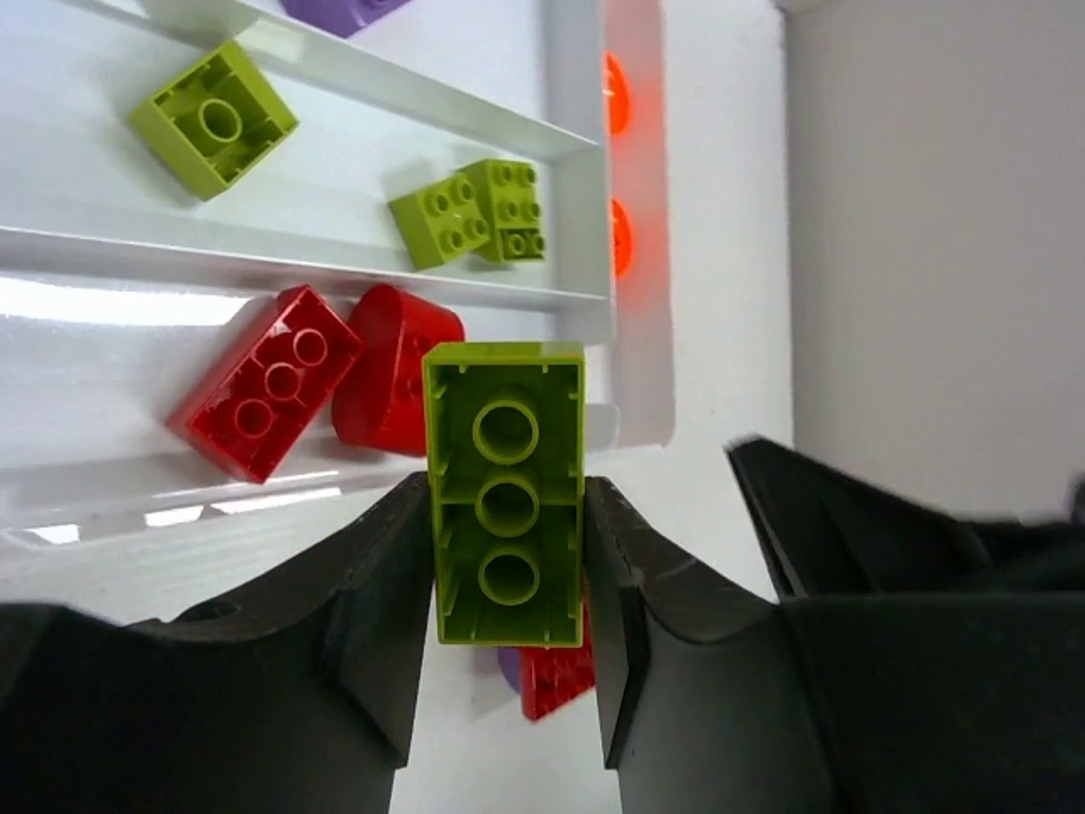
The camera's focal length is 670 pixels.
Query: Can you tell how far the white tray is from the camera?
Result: 20.6 cm from the camera.
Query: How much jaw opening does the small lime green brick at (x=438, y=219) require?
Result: Close to 3.5 cm.
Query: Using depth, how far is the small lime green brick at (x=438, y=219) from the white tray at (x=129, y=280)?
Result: Best guess: 11.8 cm.
